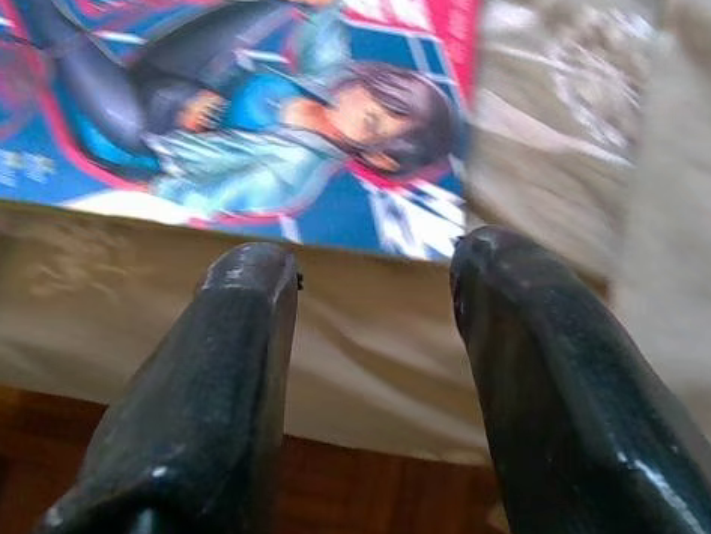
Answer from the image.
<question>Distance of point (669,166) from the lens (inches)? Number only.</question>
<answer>8.7</answer>
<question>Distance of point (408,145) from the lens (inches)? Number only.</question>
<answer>9.5</answer>
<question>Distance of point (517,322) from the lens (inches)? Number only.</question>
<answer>2.9</answer>
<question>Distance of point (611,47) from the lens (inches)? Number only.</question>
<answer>10.0</answer>
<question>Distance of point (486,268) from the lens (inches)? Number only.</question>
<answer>3.4</answer>
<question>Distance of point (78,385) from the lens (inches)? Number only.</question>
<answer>10.4</answer>
